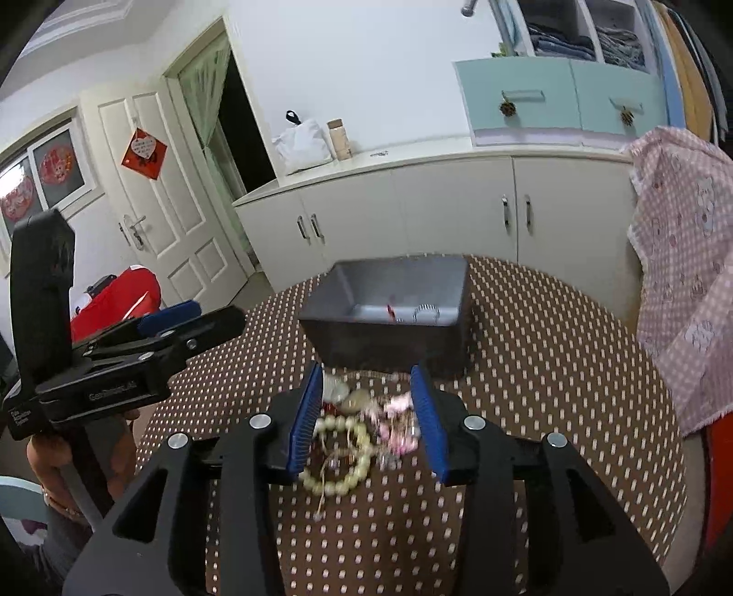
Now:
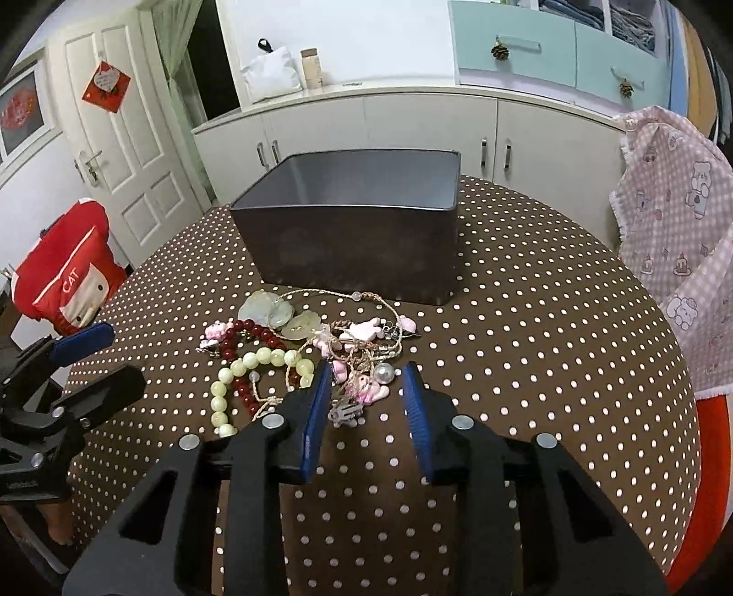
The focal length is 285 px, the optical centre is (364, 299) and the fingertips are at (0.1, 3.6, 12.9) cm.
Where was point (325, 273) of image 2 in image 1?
[371, 359]
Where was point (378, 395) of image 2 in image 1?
[410, 448]
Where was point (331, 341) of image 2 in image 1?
[378, 412]
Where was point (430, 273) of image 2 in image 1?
[447, 360]
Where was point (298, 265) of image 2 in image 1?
[351, 354]
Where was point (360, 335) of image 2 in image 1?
[398, 406]
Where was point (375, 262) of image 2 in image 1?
[407, 349]
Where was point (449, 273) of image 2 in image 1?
[463, 355]
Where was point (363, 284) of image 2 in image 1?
[399, 367]
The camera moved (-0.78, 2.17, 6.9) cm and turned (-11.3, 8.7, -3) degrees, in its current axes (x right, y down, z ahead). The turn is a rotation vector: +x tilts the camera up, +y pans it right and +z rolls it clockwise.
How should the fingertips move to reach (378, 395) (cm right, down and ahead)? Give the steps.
Same point in image 1: (410, 448)
Lens distortion: too large to triangulate
Depth ~ 13.7 cm
Right of the camera ~ 0.7 cm
Down from the camera ~ 4.8 cm
From the fingertips = (right, down, depth) - fingertips = (0.7, 4.8, 13.7) - (0.1, 3.6, 12.9) = (0.6, 1.2, 0.8) cm
Between the fingers? maybe
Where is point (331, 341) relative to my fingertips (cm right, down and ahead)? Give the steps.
Same point in image 1: (378, 412)
Lens distortion: too large to triangulate
Depth ~ 15.4 cm
Right of the camera = (x - centre x) * depth / focal length = (331 - 364) * 15.4 / 285 = -1.8 cm
Down from the camera = (y - centre y) * depth / focal length = (341 - 299) * 15.4 / 285 = 2.3 cm
From the fingertips = (right, down, depth) - fingertips = (-1.8, 2.3, 15.4) - (0.1, 3.6, 12.9) = (-1.9, -1.3, 2.5) cm
Between the fingers? no
